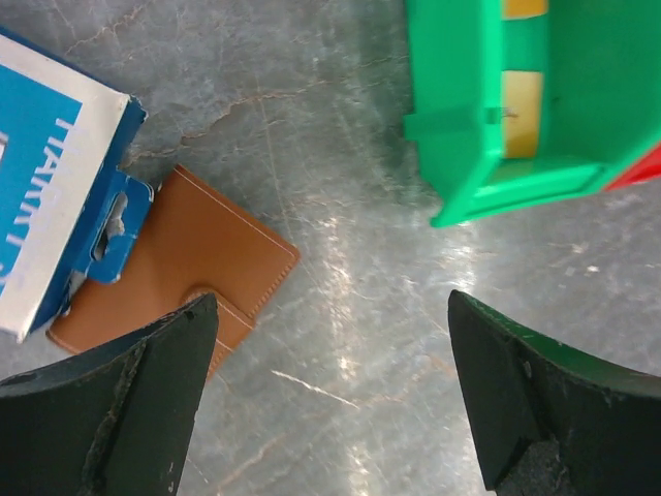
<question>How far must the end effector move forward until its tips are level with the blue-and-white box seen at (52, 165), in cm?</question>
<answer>5.0 centimeters</answer>
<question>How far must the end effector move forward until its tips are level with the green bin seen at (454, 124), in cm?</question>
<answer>8.6 centimeters</answer>
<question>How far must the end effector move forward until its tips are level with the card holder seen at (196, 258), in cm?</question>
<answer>4.6 centimeters</answer>
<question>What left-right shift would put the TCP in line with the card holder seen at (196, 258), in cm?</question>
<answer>6.8 centimeters to the left</answer>
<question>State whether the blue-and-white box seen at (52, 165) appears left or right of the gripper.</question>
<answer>left</answer>
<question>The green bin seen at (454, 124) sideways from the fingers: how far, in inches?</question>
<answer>2.3 inches to the right</answer>
